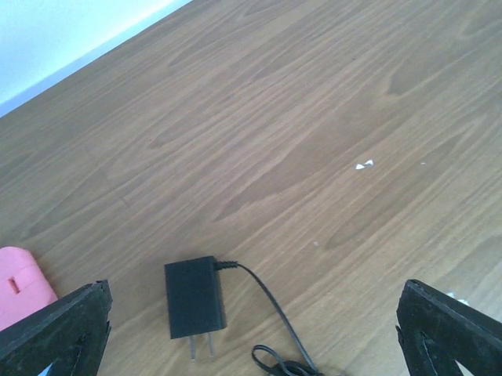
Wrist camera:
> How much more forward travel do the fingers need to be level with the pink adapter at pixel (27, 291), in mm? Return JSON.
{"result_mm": 94}
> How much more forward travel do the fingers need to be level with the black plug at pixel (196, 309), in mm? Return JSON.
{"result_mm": 76}
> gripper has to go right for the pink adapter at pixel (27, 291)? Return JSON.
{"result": false}
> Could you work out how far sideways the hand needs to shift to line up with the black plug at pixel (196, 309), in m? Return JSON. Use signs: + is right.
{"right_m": -0.035}
